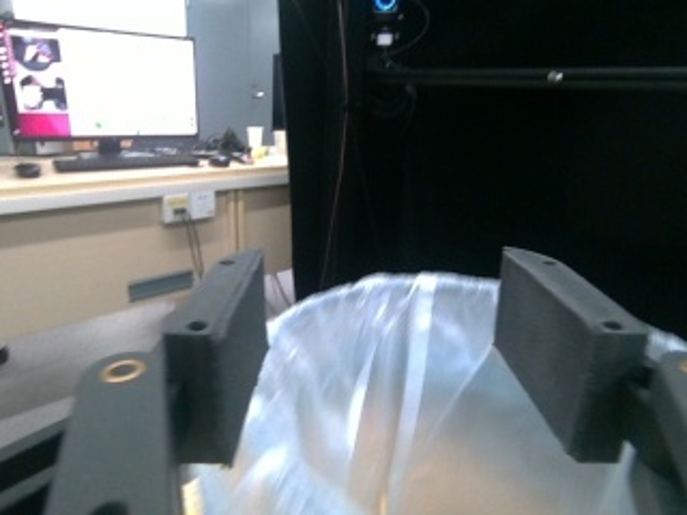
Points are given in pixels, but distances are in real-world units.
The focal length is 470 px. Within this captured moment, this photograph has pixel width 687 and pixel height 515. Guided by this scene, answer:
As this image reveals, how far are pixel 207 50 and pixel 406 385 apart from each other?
4.576 m

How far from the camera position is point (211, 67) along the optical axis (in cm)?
429.7

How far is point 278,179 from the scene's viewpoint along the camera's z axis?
1.645 meters

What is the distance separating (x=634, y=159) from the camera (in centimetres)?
95.3

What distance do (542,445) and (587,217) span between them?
0.865 metres

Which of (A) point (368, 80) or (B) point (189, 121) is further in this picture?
(B) point (189, 121)

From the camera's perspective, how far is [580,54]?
99.0cm

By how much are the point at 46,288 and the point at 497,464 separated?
52.03 inches

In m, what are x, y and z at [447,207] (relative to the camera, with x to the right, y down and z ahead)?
(0.296, -0.144, 1.336)

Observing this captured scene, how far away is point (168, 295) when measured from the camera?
59.55 inches

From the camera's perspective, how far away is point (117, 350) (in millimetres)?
1774

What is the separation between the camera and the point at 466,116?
1.231m

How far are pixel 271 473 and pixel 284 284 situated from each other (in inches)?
72.32

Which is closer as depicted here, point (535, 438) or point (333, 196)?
point (535, 438)

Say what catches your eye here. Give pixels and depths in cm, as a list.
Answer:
- bag (417, 395): 33.0 cm

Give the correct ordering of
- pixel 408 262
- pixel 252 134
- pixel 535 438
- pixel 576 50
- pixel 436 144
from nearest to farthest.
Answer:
1. pixel 535 438
2. pixel 576 50
3. pixel 436 144
4. pixel 408 262
5. pixel 252 134

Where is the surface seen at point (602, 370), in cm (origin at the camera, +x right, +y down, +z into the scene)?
(4.4, 1.9, 7.9)

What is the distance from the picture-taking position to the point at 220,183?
1509mm
